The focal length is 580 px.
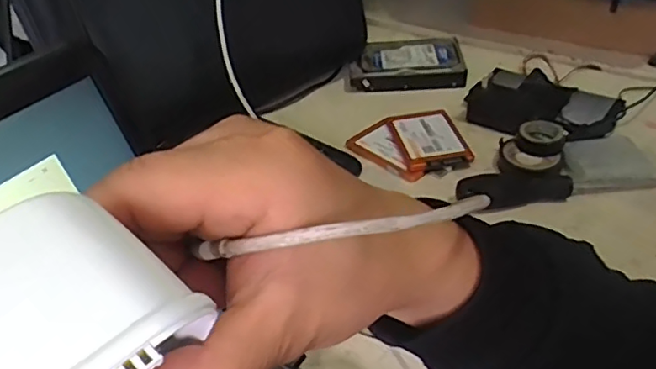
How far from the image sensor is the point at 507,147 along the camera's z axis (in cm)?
59.9

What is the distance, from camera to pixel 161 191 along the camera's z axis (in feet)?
0.522

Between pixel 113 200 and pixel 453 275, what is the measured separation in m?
0.131

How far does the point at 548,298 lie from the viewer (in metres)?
0.255

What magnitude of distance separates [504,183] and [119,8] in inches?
16.06

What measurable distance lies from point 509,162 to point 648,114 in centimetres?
15.8

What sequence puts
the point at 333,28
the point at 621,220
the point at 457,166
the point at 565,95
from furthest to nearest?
the point at 333,28 > the point at 565,95 > the point at 457,166 > the point at 621,220

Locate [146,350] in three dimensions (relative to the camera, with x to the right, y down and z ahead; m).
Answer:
(-0.038, 0.035, 0.118)

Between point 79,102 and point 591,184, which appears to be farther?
point 591,184

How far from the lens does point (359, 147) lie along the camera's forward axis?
2.060 feet

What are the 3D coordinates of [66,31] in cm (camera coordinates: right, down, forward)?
(-24.8, -14.5, 53.8)

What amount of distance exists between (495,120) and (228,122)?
504mm

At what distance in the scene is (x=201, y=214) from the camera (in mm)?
162

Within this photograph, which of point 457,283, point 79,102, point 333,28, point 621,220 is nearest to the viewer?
point 457,283

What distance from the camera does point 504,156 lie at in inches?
23.48

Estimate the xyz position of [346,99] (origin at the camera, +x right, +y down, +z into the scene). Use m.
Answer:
(0.023, -0.105, 0.723)

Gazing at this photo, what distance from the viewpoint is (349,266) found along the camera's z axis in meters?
0.177

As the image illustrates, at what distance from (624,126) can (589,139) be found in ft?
0.139

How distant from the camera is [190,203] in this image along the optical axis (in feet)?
0.525

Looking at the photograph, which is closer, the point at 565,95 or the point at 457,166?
the point at 457,166

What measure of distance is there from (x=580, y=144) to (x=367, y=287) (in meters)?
0.445

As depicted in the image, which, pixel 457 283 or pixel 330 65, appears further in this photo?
pixel 330 65

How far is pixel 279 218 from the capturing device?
0.164 meters
